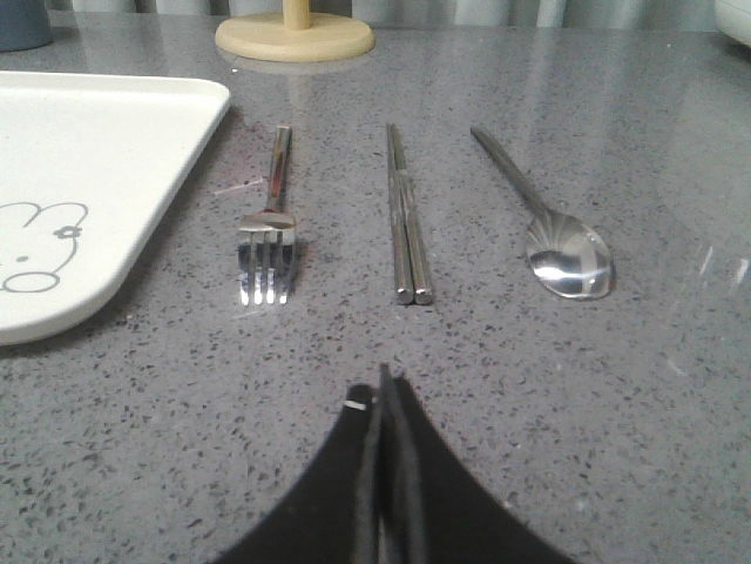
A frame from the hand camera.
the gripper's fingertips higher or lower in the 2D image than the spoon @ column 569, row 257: lower
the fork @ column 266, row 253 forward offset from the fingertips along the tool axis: 120 millimeters
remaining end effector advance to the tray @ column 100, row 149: 236 millimeters
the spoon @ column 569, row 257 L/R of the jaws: right
